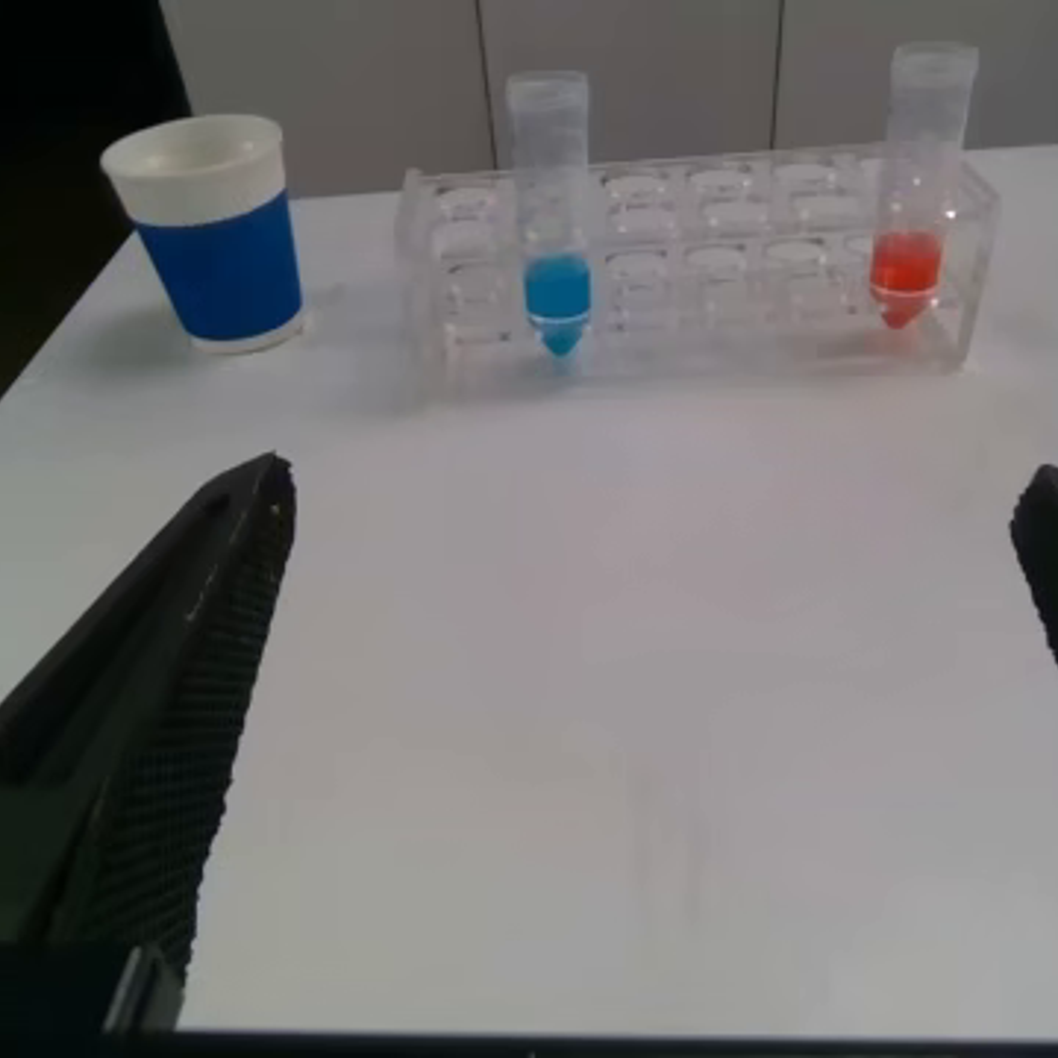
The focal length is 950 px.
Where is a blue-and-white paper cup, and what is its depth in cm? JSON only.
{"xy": [201, 174], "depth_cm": 39.3}
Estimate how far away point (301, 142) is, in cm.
120.4
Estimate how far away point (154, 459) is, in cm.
39.7
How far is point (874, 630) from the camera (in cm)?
29.8
